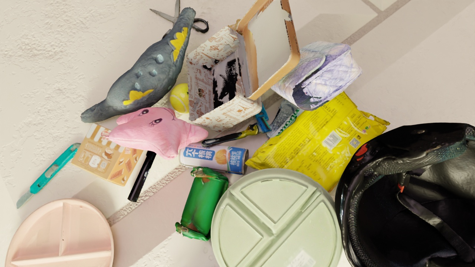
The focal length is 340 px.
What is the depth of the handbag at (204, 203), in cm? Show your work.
Endpoints: (212, 169), (191, 238)
True span ~ 13.2 cm
Apparent span = sqrt((212 - 191)**2 + (238 - 169)**2) = 72 px
Depth = focal length * true span / apparent span = 340 * 13.2 / 72 = 62.3 cm
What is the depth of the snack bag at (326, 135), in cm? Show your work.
Endpoints: (246, 163), (388, 122)
True span ~ 27.9 cm
Apparent span = sqrt((388 - 246)**2 + (163 - 122)**2) = 148 px
Depth = focal length * true span / apparent span = 340 * 27.9 / 148 = 64.1 cm
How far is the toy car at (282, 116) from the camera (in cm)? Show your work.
Endpoints: (287, 100), (267, 138)
True span ~ 8.7 cm
Apparent span = sqrt((287 - 267)**2 + (138 - 100)**2) = 43 px
Depth = focal length * true span / apparent span = 340 * 8.7 / 43 = 68.8 cm
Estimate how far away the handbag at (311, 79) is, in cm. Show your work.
Endpoints: (291, 103), (349, 45)
True span ~ 15.4 cm
Apparent span = sqrt((349 - 291)**2 + (103 - 45)**2) = 82 px
Depth = focal length * true span / apparent span = 340 * 15.4 / 82 = 63.9 cm
